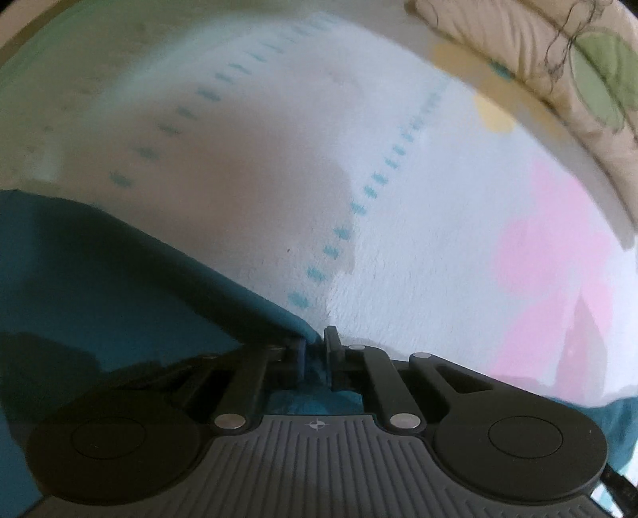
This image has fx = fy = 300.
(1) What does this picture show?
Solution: A dark gripper is at a fold of teal fabric lying on a pale, patterned cloth.
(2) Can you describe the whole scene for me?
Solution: A black and grey gripper reaches in from the bottom of the view, with its tips at a fold of teal fabric. Beneath the fabric is a whitish cloth printed with blue dashes and soft pink and yellow shapes. In the top right corner there is a padded, cream-coloured item with green leaf-like shapes and dark thin lines on it.
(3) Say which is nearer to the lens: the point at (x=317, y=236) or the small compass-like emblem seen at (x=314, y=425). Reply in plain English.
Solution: It's the small compass-like emblem seen at (x=314, y=425).
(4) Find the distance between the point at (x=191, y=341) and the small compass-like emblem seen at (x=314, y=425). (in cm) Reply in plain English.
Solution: It comes to 9.8 centimeters.
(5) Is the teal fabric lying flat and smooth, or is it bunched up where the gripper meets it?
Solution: It is bunched up into a raised fold at the gripper's tips.
